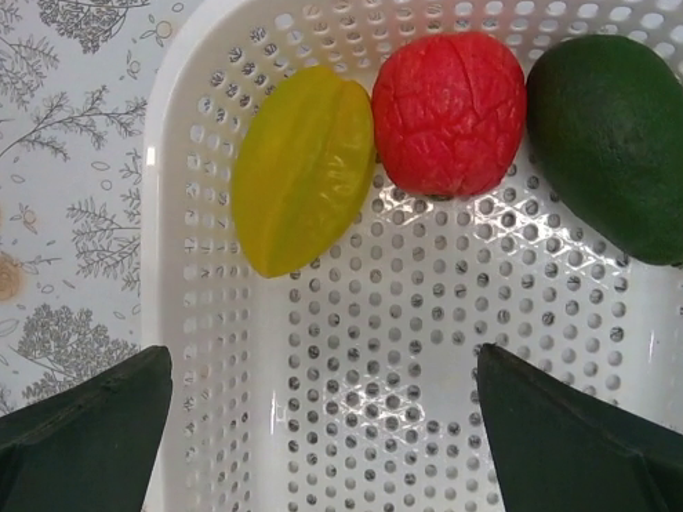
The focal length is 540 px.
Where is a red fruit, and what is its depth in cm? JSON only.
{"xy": [449, 90], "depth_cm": 20.2}
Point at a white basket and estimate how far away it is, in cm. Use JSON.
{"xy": [326, 483], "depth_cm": 29.5}
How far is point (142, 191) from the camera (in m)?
0.211
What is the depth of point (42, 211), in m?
0.317
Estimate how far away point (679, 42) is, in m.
0.202
